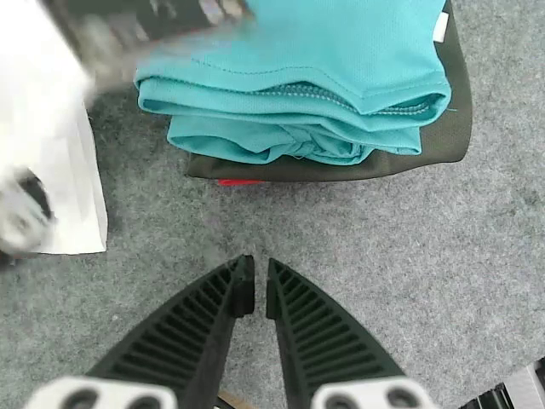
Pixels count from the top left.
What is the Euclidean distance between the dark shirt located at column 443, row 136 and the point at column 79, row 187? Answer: About 189 mm.
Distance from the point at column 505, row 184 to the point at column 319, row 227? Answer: About 140 mm.
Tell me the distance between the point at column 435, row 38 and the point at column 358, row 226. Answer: About 114 mm.
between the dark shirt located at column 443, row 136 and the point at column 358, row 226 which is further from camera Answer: The point at column 358, row 226.
